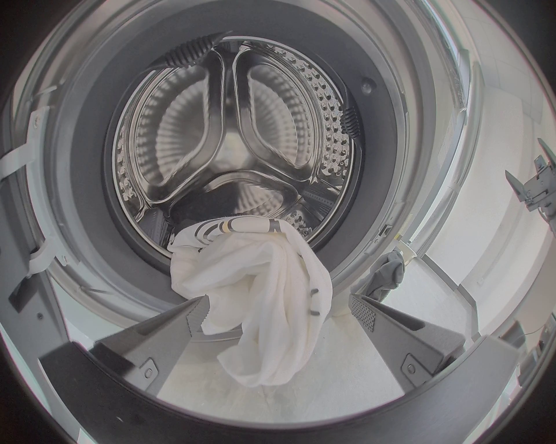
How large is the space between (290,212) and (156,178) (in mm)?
358

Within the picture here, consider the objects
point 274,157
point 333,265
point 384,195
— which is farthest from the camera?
point 274,157

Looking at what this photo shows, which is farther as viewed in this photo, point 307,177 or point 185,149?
point 307,177

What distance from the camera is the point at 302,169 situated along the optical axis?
1.277 ft

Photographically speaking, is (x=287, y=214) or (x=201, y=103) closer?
(x=201, y=103)

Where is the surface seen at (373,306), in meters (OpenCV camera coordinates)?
(0.055, 0.049, 0.070)

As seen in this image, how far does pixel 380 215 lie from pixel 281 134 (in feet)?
0.938

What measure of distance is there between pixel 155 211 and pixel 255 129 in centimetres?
29.1

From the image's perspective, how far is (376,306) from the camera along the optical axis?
0.222 ft

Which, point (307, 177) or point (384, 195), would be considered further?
point (307, 177)

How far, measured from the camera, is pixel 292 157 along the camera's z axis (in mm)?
366

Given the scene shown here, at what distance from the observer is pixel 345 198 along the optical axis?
212mm

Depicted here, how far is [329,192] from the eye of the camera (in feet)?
1.106

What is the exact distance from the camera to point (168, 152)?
26.5cm

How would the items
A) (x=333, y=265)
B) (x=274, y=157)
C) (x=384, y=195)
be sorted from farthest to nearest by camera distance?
1. (x=274, y=157)
2. (x=333, y=265)
3. (x=384, y=195)

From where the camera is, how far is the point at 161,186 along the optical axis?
0.290 m

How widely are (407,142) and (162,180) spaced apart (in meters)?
0.435

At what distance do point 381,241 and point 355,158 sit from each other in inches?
4.92

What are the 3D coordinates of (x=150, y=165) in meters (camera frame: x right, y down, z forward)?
(-0.283, -0.126, 0.262)

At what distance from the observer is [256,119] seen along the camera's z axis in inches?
11.50

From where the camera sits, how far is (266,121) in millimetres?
303

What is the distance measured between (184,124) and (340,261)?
15.31 inches

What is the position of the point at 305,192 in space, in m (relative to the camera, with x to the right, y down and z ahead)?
(0.074, -0.078, 0.391)
